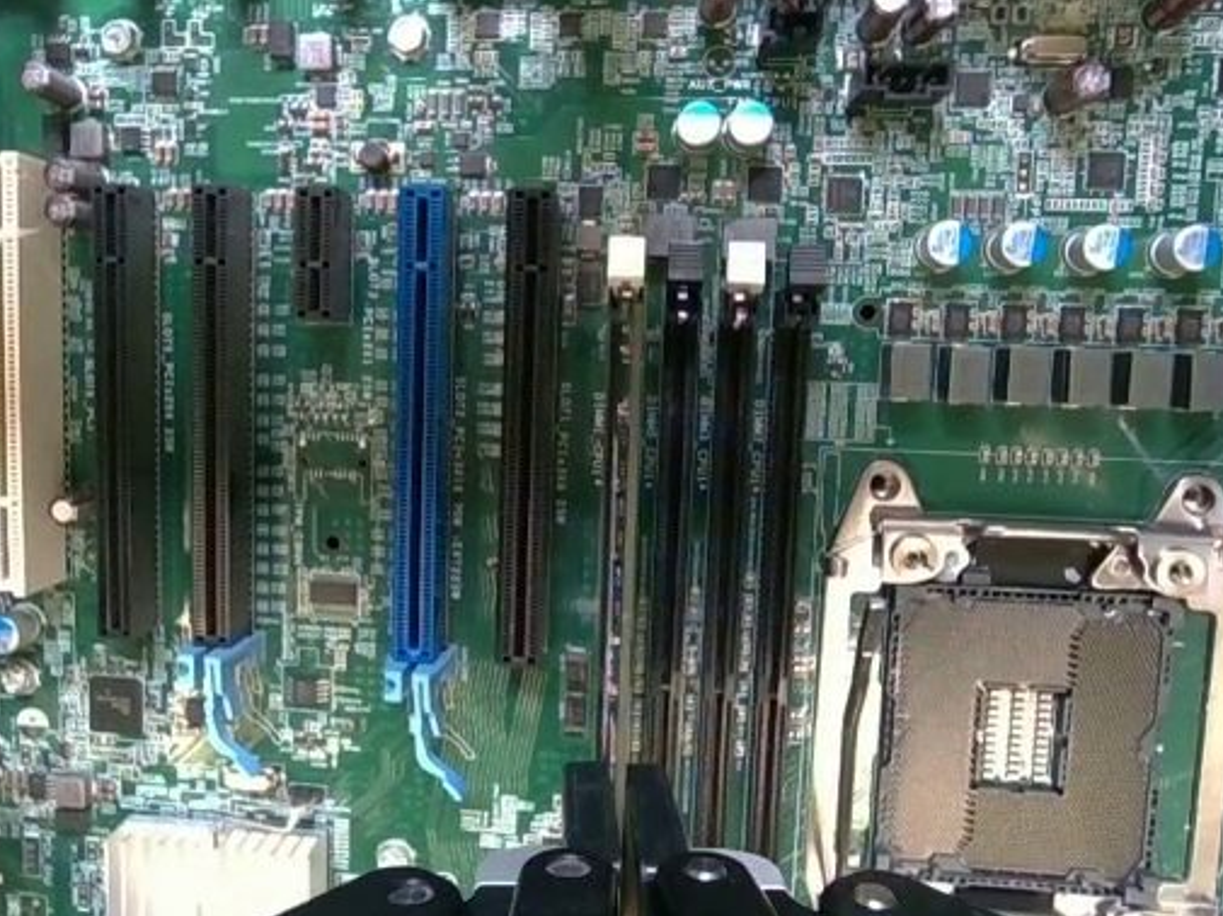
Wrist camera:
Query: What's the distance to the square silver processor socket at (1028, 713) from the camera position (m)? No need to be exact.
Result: It's about 0.18 m away.
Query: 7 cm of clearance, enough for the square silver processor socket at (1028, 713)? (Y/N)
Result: Y
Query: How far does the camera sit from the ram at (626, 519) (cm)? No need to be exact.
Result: 18 cm from the camera.
